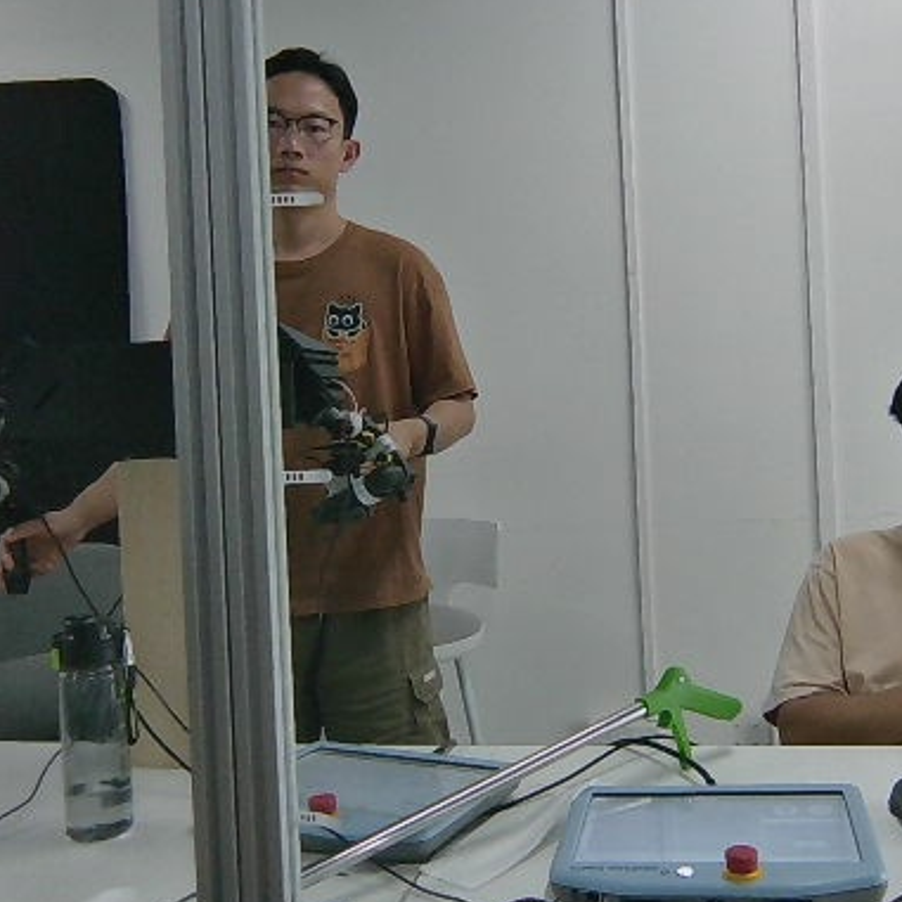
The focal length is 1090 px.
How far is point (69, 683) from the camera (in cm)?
117.7
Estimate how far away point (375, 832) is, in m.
1.050
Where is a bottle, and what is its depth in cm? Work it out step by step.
Position in the image: (88, 647)
Opposite edges: (86, 615), (99, 840)
Size in the image = √((99 - 86)² + (840 - 615)²) = 225 px
Physical size ≈ 24.2 cm
Depth = focal length × physical size / size in the image = 1090 × 24.2 / 225 = 117.2 cm
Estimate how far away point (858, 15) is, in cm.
255.3
